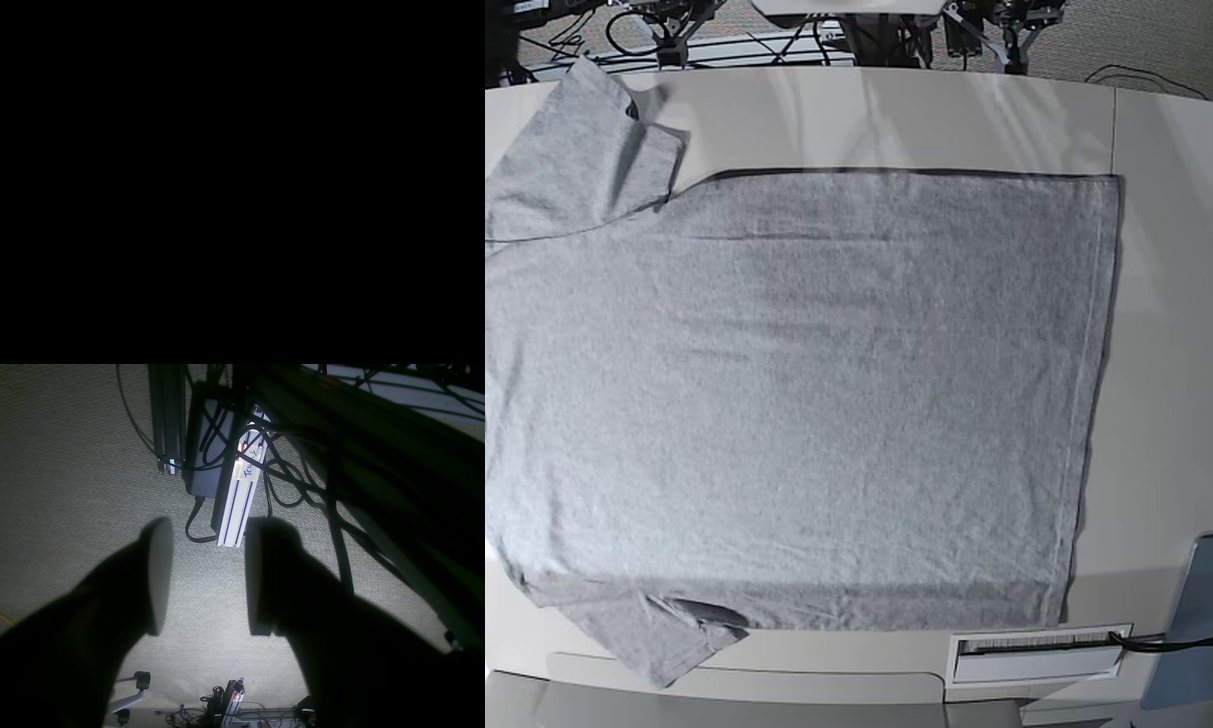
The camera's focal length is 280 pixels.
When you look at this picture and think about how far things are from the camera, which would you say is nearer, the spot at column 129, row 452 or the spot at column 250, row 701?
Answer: the spot at column 129, row 452
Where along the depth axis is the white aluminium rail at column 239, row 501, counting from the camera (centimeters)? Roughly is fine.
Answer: approx. 65 cm
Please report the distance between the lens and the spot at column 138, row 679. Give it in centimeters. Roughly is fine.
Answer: approx. 126 cm
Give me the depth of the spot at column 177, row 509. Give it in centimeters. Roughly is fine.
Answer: approx. 72 cm
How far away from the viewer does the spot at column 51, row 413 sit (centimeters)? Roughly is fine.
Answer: approx. 54 cm
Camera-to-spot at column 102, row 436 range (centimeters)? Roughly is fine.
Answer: approx. 59 cm
